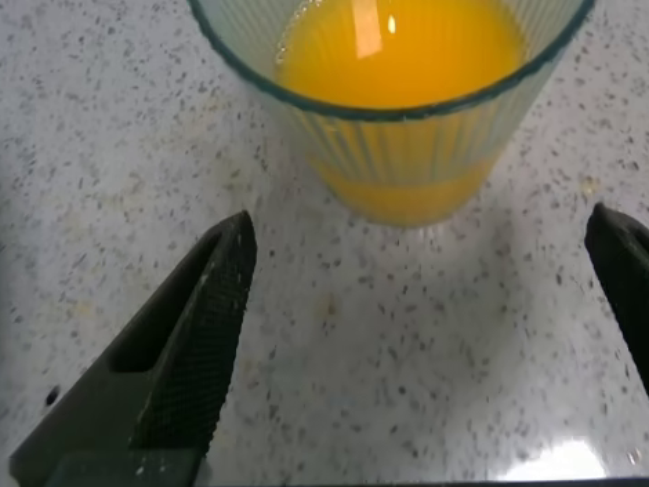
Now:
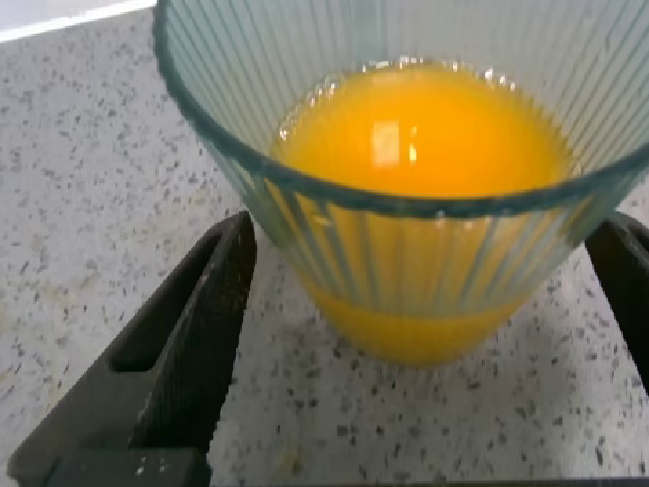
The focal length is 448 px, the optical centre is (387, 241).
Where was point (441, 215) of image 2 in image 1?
[404, 119]
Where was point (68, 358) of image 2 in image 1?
[139, 249]
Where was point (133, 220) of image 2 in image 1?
[159, 131]
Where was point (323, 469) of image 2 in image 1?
[351, 308]
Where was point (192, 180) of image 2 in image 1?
[202, 88]
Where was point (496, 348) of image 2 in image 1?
[477, 206]
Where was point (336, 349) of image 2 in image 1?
[349, 221]
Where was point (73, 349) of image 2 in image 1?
[141, 243]
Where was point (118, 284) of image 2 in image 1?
[161, 188]
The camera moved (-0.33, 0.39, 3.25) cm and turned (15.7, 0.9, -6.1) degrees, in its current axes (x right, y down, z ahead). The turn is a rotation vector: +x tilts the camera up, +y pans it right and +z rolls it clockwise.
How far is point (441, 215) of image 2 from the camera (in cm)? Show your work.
Same point in image 1: (404, 119)
Lens distortion: small
Corrected for the turn = (404, 119) rotated by (-15.7, -0.9, 6.1) degrees = (402, 246)
Disparity in x = 402 − 441 = -39 px
Pixels from centre = 402 − 387 = 15 px
Depth = (focal length × move right − pixels from centre × move ahead) ÷ disparity = (448 × (-0.33) − 15 × 3.25) ÷ (-39) = (-147.84 − 48.75) ÷ (-39) = -196.59 ÷ (-39) = 5.0 cm
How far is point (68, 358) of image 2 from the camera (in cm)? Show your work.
Same point in image 1: (139, 249)
Lens distortion: small
Corrected for the turn = (139, 249) rotated by (-15.7, -0.9, 6.1) degrees = (115, 347)
Disparity in x = 115 − 68 = 47 px
Pixels from centre = 115 − 387 = -272 px
Depth = (focal length × move right − pixels from centre × move ahead) ÷ disparity = (448 × (-0.33) − (-272) × 3.25) ÷ 47 = (-147.84 − (-884)) ÷ 47 = 736.16 ÷ 47 = 15.7 cm
